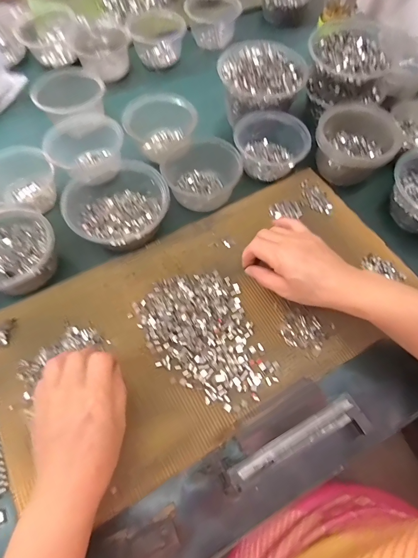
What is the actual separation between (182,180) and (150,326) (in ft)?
0.794

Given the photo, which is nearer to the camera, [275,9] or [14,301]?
[14,301]

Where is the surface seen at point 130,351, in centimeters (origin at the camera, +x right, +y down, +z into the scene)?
(-9.3, 8.6, 35.5)

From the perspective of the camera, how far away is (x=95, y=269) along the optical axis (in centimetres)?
41.1

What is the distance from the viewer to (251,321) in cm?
37.2

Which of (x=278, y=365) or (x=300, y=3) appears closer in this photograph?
(x=278, y=365)

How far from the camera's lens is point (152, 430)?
31.5 cm

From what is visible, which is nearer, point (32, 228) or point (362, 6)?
point (32, 228)

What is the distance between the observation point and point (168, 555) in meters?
0.277

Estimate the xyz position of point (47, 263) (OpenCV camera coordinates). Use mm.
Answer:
(-201, -20, 371)

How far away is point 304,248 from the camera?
0.327m

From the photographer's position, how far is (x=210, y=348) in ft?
1.158

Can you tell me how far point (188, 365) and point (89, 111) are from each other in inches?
17.33

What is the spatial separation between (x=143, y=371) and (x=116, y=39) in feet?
2.235

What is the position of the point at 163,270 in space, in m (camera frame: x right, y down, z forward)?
(-0.062, -0.011, 0.404)

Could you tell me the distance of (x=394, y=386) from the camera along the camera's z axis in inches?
13.91

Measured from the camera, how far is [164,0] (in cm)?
70.4

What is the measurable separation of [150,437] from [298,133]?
46.8 cm

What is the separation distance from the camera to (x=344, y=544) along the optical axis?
24.3 centimetres

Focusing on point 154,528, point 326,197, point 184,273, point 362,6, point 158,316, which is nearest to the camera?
point 154,528

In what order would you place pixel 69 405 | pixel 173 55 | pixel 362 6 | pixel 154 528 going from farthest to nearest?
pixel 362 6 > pixel 173 55 > pixel 154 528 > pixel 69 405

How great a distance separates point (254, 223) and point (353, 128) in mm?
224

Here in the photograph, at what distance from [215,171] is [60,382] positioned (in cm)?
37.9
